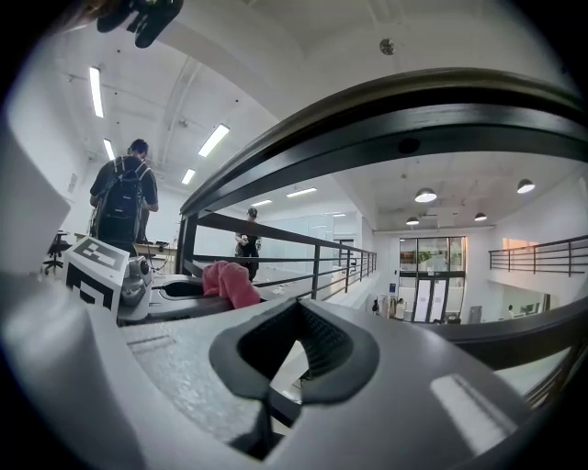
### which is nearer, pixel (425,230) or pixel (358,279)
Pixel (358,279).

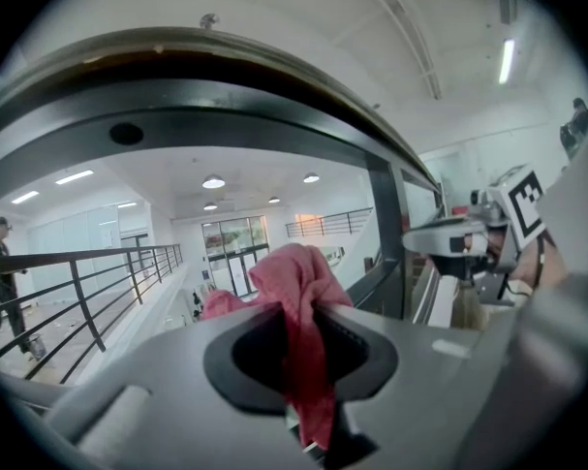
### which is nearer, pixel (310,177) or pixel (214,219)
Pixel (310,177).

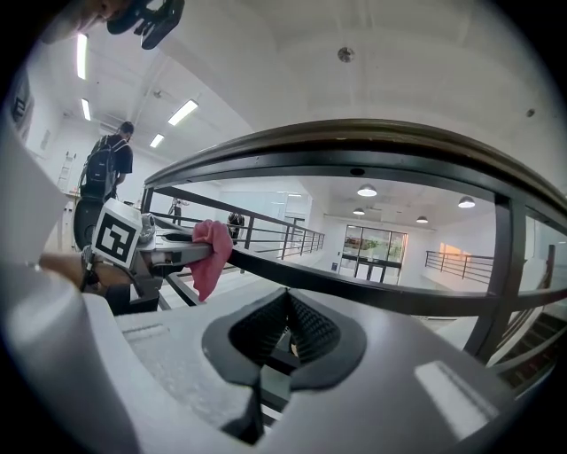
### which is nearer, the handrail at (372,141) or the cloth at (218,249)
The handrail.

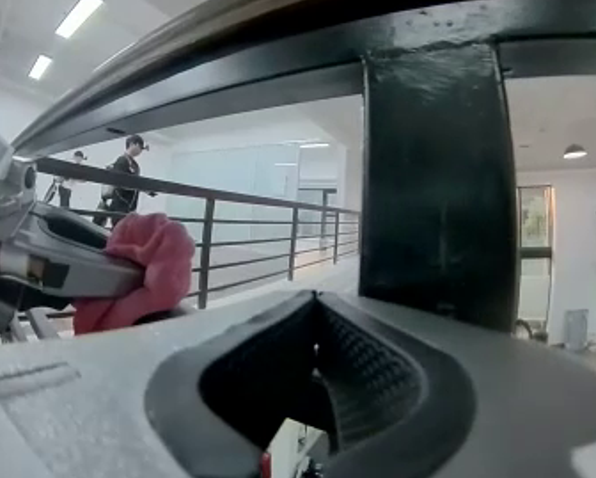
### which is nearer, pixel (206,96) or pixel (100,176)
Pixel (206,96).

